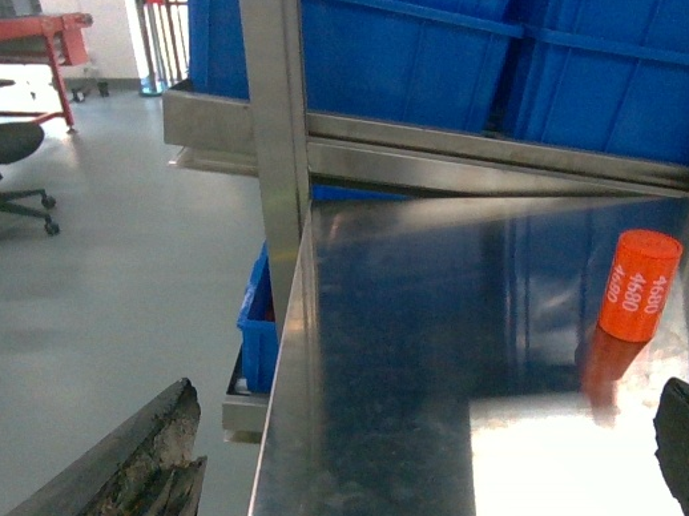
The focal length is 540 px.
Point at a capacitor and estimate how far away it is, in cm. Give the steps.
Location: (639, 286)
Endpoints: (618, 339), (654, 232)
Size in the image = √((654 - 618)² + (339 - 232)²) = 113 px
Real size ≈ 9.3 cm
Distance from the camera = focal length × real size / size in the image = 540 × 9.3 / 113 = 44.4 cm
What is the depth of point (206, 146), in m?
0.727
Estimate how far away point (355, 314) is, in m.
0.486
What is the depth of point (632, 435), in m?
0.361
